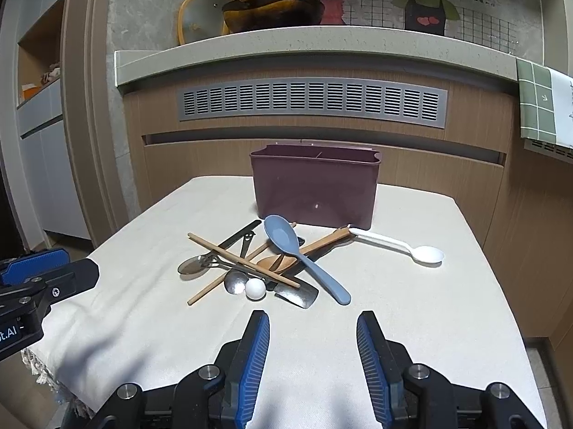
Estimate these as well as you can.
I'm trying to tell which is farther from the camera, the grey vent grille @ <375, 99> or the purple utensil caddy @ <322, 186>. I'd go with the grey vent grille.
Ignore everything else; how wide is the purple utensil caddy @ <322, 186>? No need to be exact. 18 cm, roughly.
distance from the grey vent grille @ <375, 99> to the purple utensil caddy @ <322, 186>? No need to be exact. Looks like 25 cm.
